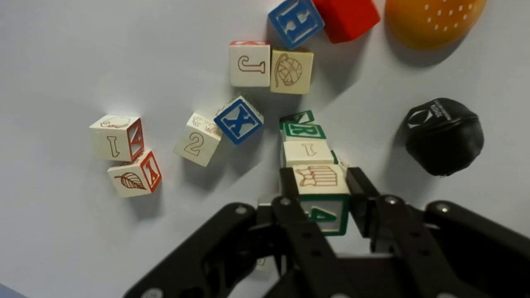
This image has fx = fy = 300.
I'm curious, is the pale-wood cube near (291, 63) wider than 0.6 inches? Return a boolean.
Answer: True
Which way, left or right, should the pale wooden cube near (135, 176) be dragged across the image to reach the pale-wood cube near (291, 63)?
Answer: Right
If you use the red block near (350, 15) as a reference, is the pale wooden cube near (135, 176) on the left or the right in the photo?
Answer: Left
